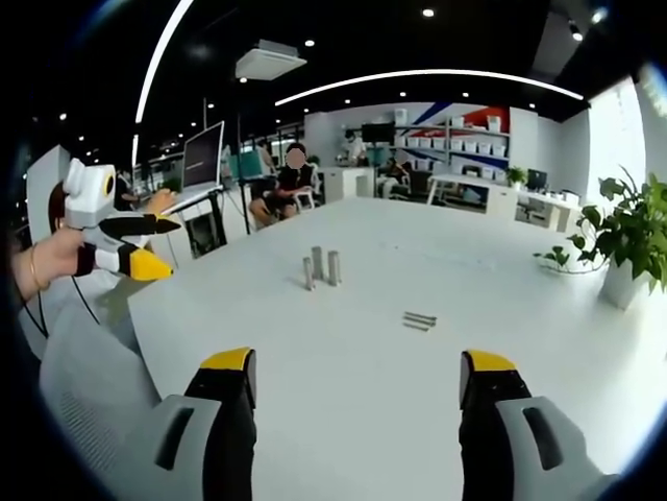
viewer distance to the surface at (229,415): 7.5cm
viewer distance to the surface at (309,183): 252.2cm
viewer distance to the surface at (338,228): 73.0cm
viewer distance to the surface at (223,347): 26.8cm
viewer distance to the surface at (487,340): 26.0cm
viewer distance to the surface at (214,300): 37.2cm
